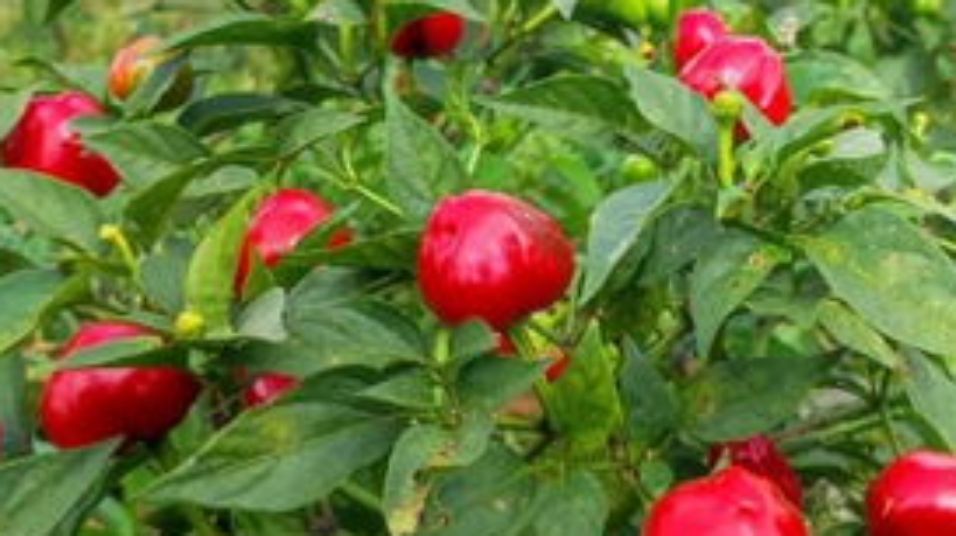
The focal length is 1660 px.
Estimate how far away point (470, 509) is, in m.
0.41
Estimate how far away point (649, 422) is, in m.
0.44
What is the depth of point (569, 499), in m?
0.41
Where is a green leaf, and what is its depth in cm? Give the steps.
Location: (278, 457)
Opposite edges: (145, 495), (400, 425)
Span in pixels = sqrt((400 - 145)^2 + (495 - 425)^2) = 264 px
Physical span: about 6.3 cm
Distance from the camera = focal length * physical span / span in pixels = 1660 * 6.3 / 264 = 39.6 cm
